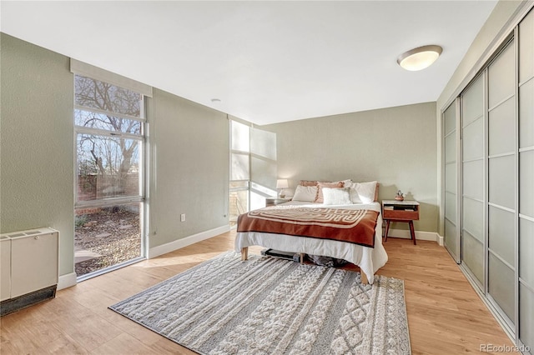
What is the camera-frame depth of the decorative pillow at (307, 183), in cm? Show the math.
Edge pixels: (299, 182), (317, 183)
Physical span across the view ≈ 37.4 cm
Apparent span = sqrt((317 - 299)^2 + (183 - 182)^2) = 18 px
Focal length ≈ 240 px
Depth = focal length * physical span / apparent span = 240 * 37.4 / 18 = 498.7 cm
